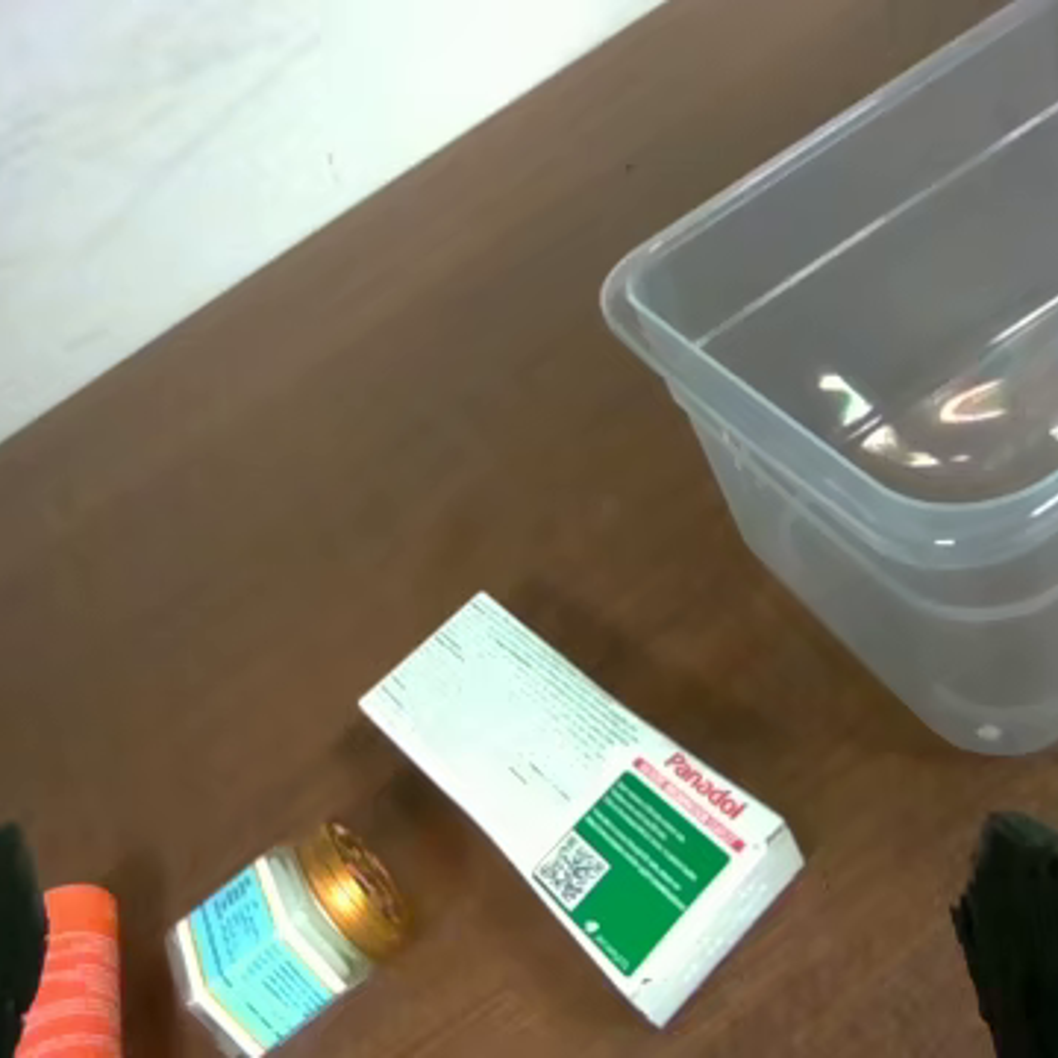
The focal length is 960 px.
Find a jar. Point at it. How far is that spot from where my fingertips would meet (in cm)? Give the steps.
Where the fingertips would meet: at (503, 868), depth ≈ 9.5 cm
Jar: at (283, 941), depth ≈ 22.8 cm
Forward = object depth - fingertip depth = 22.8 - 9.5 = 13.3 cm
Right of the fingertips ≈ -5.4 cm
Down from the fingertips ≈ 6.5 cm
Straight-line distance = √(forward² + right² + down²) = √(13.3² + (-5.4)² + 6.5²) = 15.8 cm
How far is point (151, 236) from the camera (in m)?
0.568
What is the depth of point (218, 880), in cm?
29.6
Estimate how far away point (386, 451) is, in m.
0.414
